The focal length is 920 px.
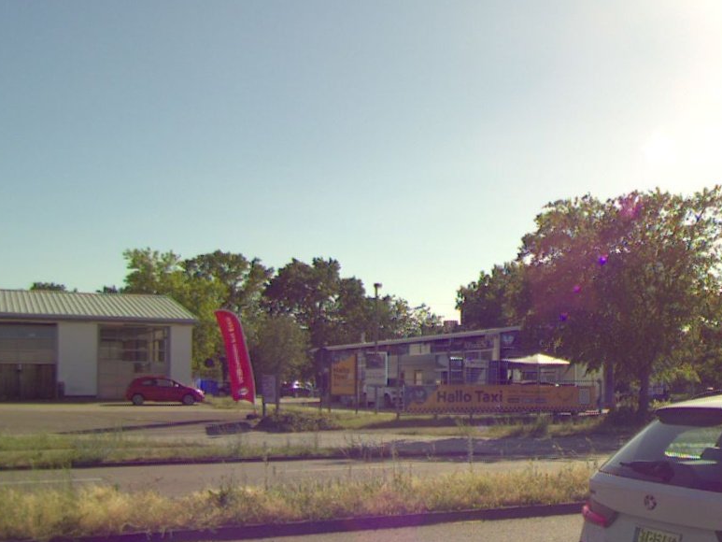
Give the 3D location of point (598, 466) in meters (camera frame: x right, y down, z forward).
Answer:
(1.10, 0.86, 4.11)

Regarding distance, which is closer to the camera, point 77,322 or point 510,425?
point 510,425

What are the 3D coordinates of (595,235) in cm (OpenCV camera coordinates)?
(786, -119, 3024)

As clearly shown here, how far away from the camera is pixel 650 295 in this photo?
98.6 feet

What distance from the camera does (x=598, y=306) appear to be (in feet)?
108

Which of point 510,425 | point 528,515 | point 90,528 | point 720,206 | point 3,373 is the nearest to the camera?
point 90,528

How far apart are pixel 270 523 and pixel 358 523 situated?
0.84m

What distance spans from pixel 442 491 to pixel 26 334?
161 ft

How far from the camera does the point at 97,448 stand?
20.3 m

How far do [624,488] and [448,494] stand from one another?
5.91 metres

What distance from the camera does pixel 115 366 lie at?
56246mm

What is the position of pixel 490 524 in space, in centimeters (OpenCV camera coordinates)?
(124, 233, 861)

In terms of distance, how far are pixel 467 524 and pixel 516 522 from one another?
0.54 m

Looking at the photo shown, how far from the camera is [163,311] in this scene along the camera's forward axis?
187ft

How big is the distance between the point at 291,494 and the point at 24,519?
234cm

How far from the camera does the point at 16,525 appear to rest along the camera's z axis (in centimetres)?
808

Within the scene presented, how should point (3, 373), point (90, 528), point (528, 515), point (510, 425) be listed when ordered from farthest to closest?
point (3, 373)
point (510, 425)
point (528, 515)
point (90, 528)

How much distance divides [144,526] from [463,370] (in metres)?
34.4

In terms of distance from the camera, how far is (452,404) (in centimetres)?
3445

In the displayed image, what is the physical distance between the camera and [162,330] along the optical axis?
5732 centimetres

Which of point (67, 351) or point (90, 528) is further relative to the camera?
point (67, 351)

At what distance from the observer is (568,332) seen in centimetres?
3202

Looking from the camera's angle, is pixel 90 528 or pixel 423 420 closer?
pixel 90 528
